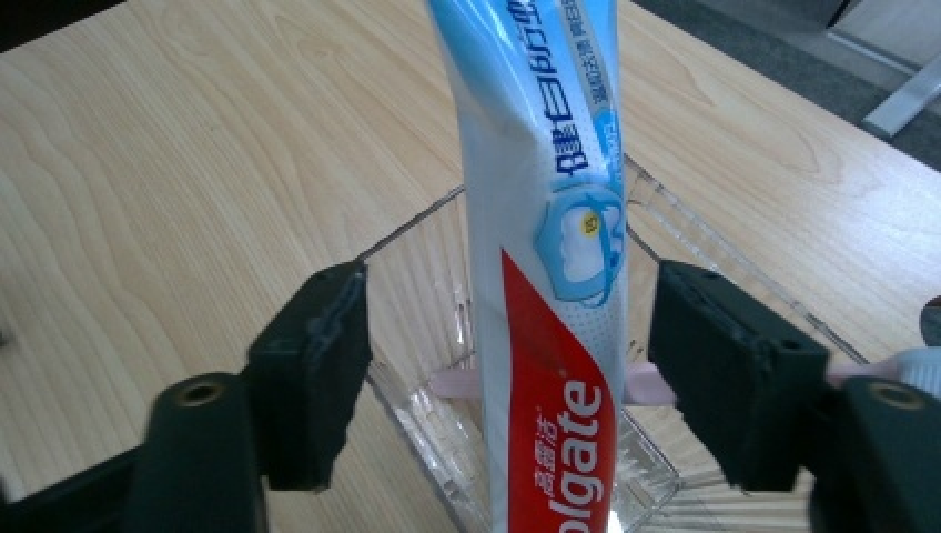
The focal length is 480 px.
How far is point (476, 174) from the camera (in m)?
0.113
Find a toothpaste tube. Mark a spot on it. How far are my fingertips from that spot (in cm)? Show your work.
Where the fingertips would meet: at (507, 294), depth ≈ 11.2 cm
Toothpaste tube: at (531, 49), depth ≈ 10.0 cm
Forward = object depth - fingertip depth = 10.0 - 11.2 = -1.2 cm
Right of the fingertips ≈ 0.4 cm
Down from the fingertips ≈ -5.1 cm
Total distance = sqrt(forward^2 + right^2 + down^2) = sqrt((-1.2)^2 + 0.4^2 + (-5.1)^2) = 5.3 cm
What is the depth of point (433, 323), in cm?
18.2
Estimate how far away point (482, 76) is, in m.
0.101
